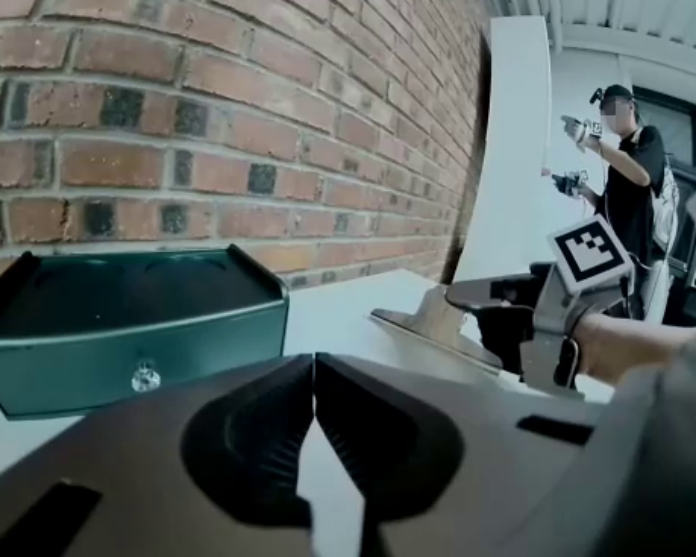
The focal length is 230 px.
Would the spot at pixel (385, 242) be farther from the viewpoint than the spot at pixel (147, 76)? Write 1 for yes and 0 for no.
1
Depth comparison between the spot at pixel (513, 269) and the spot at pixel (161, 72): which is farther?
spot at pixel (513, 269)
Let me know the depth of the spot at pixel (208, 167). (Unit: mm) Roughly is fine. Just the number.
218
Roughly how far is the spot at pixel (385, 242) from the spot at pixel (260, 352) in the actual scene? (Unit: mm) Roughly is fine. Just the number.
456
